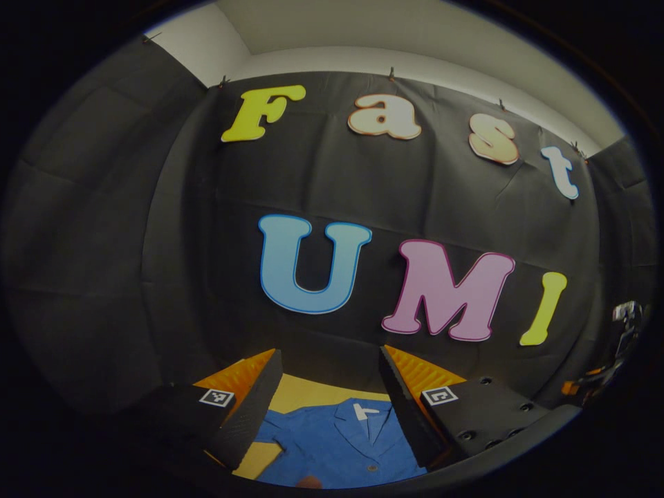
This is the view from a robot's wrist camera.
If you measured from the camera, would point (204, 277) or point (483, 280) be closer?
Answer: Looks like point (483, 280).
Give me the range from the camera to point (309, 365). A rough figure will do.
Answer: Looks like 66cm.
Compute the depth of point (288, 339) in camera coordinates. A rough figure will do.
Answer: 67cm or so.
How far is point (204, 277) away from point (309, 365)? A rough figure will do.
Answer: Approximately 53cm.
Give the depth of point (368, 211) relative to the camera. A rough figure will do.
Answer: I'd estimate 61cm.
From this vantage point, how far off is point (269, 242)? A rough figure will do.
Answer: I'd say 66cm.
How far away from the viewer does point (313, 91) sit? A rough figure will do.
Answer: Around 64cm.
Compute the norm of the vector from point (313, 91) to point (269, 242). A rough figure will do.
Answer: Just about 68cm.
